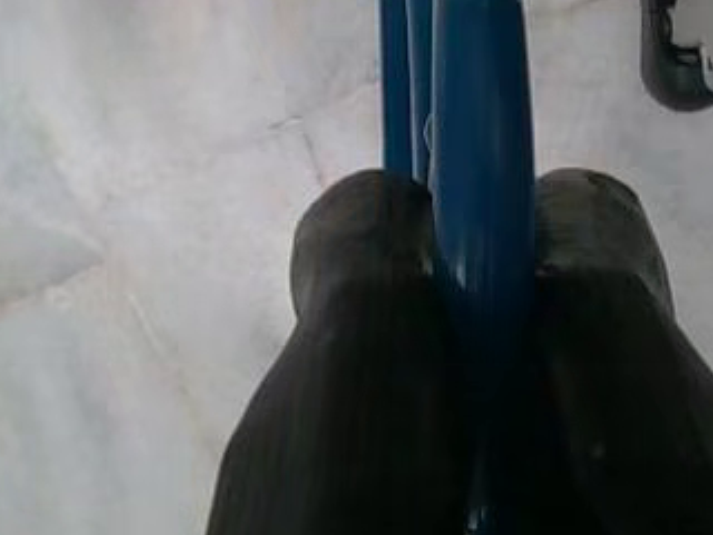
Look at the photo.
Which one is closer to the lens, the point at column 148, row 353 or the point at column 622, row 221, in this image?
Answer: the point at column 622, row 221
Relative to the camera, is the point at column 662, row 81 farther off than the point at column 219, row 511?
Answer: yep
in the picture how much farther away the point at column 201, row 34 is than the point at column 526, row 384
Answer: 0.542 meters
